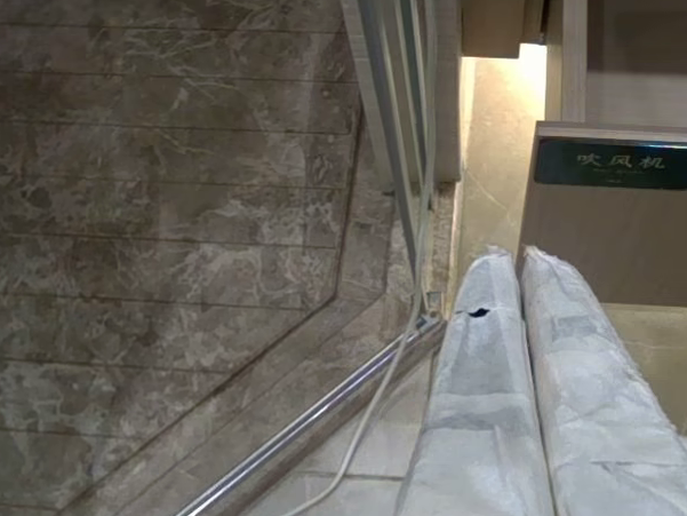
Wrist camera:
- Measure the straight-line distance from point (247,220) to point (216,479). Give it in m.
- about 0.269 m
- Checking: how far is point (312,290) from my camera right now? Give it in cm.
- about 75.9 cm
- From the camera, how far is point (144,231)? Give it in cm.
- about 80.6 cm
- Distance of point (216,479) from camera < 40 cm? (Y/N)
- N
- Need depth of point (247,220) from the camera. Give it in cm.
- about 80.2 cm
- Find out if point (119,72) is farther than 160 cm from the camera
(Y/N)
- N
